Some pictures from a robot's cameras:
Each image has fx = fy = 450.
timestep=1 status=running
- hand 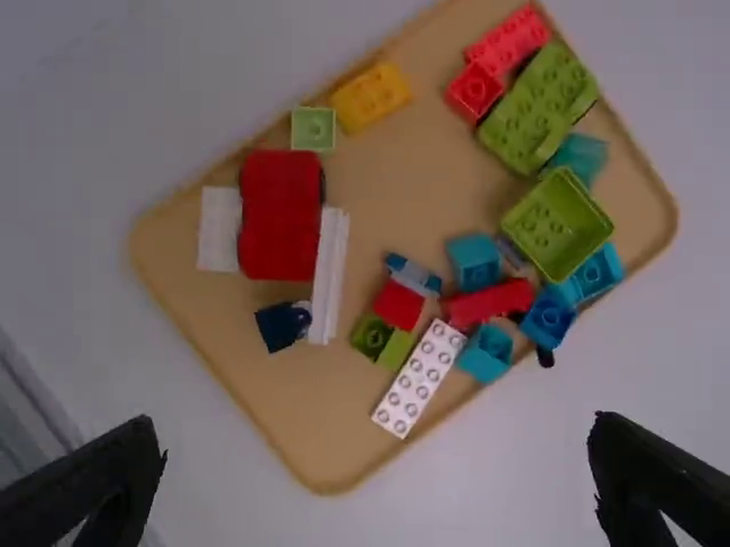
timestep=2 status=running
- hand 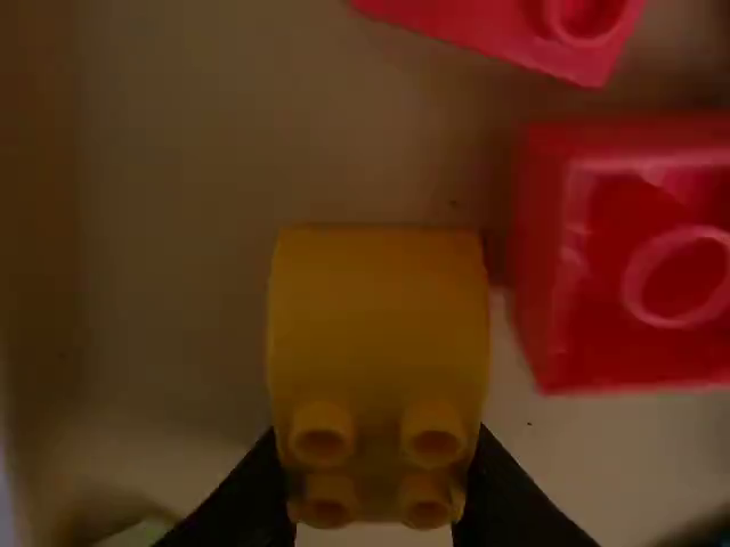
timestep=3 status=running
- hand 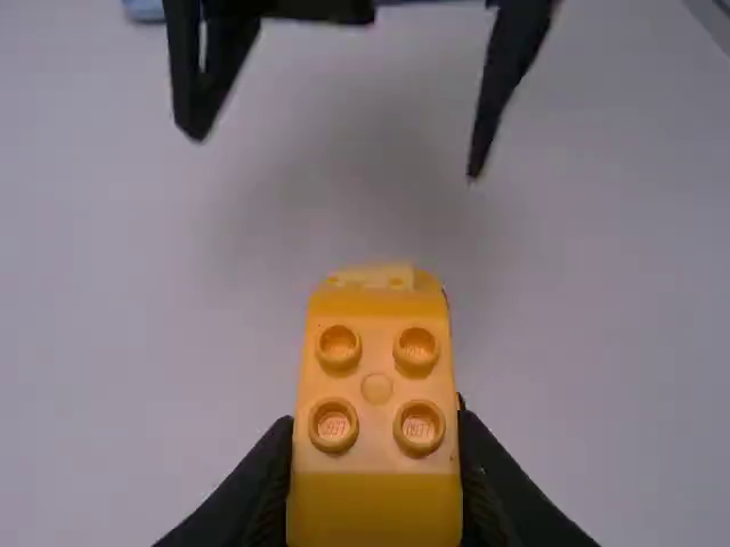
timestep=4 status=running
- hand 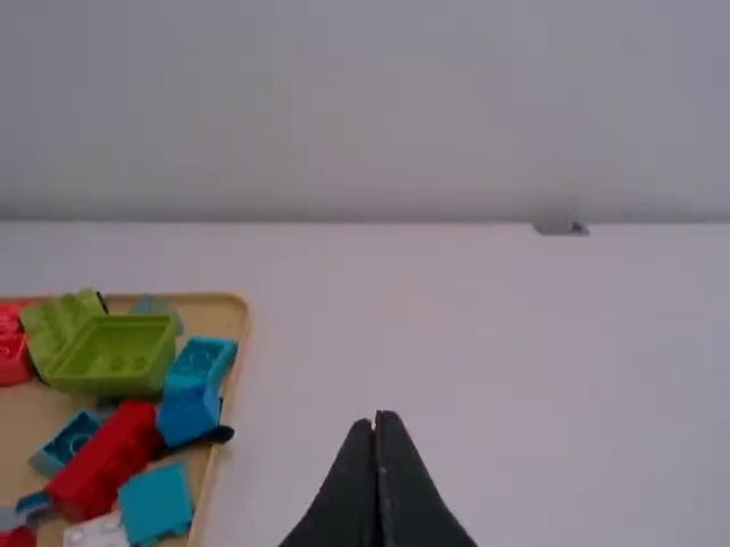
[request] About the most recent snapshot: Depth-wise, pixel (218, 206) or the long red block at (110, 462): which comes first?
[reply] long red block at (110, 462)
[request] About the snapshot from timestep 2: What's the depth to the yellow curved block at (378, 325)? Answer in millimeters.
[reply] 63
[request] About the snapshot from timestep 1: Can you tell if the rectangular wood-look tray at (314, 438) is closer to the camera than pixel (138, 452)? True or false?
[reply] False.
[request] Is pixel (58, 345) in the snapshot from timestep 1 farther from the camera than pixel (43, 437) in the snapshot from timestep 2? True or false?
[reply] True.
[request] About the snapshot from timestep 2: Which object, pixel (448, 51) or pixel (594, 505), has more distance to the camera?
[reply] pixel (594, 505)
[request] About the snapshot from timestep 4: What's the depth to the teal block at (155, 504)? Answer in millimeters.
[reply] 238
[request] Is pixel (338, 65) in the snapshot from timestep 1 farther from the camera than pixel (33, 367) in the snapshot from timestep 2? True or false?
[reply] True.
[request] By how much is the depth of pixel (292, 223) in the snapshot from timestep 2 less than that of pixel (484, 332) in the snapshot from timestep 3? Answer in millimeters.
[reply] 133
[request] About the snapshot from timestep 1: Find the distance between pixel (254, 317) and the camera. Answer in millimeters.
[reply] 323
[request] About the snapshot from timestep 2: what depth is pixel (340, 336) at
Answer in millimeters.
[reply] 63
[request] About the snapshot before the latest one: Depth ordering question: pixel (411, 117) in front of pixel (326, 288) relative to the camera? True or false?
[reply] False.
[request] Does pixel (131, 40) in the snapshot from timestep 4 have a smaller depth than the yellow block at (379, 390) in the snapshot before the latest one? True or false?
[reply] False.
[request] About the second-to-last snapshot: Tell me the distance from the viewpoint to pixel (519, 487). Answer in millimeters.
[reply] 63
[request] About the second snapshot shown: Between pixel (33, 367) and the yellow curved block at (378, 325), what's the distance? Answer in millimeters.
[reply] 73
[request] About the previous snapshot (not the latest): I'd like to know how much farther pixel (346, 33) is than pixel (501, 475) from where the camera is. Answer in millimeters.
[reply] 308
